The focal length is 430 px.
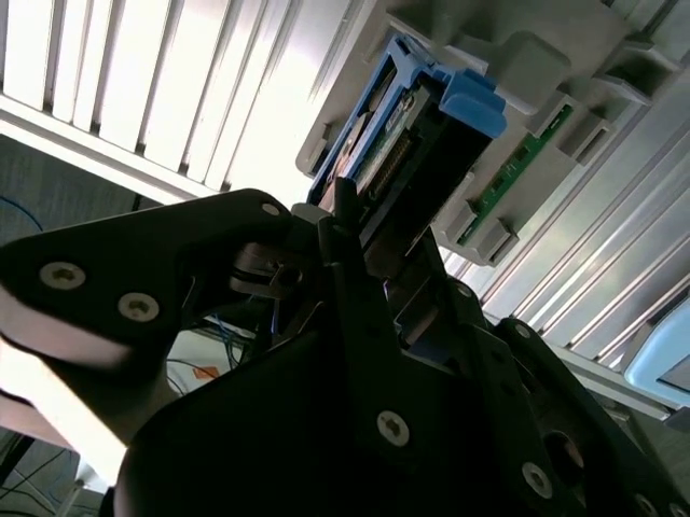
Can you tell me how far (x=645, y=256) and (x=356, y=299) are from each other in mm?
422

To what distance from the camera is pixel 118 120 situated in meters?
0.362

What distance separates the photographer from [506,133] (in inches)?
13.52

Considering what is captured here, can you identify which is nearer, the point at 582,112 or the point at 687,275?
the point at 582,112

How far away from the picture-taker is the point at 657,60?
28.4 centimetres

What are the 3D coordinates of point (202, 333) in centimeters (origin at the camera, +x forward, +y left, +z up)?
(139.5, 46.4, -25.4)

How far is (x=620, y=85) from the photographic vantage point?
0.942ft

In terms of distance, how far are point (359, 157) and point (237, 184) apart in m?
0.239

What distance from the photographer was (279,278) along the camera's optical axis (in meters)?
0.112

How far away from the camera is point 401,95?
0.154m

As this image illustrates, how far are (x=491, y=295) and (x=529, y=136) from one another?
6.60 inches

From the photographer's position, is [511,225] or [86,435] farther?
[511,225]

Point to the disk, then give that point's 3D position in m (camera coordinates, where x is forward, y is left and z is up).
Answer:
[395,152], at (0.134, -0.016, 0.032)

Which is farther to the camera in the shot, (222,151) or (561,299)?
(561,299)

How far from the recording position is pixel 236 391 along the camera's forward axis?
0.224 feet

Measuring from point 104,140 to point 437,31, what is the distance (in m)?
0.292

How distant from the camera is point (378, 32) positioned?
1.023 feet

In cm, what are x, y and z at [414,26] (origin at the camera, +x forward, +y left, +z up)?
(30.7, -5.1, 16.6)
